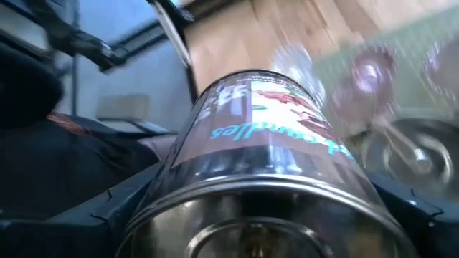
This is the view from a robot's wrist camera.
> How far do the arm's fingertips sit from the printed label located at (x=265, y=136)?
Approximately 4.1 cm.
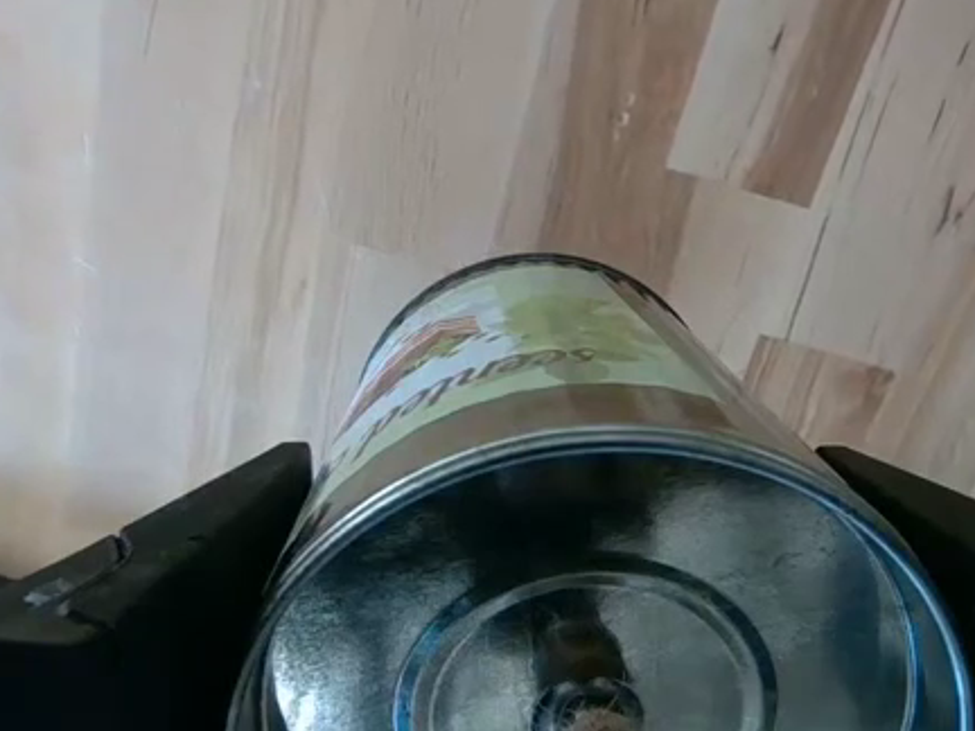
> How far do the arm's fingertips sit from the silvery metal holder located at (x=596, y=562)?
Approximately 3.4 cm.
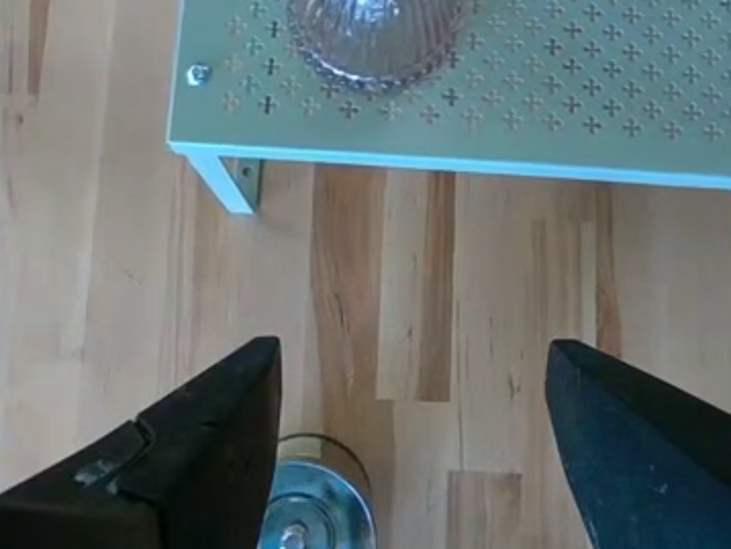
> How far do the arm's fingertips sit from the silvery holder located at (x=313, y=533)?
Approximately 22.7 cm.
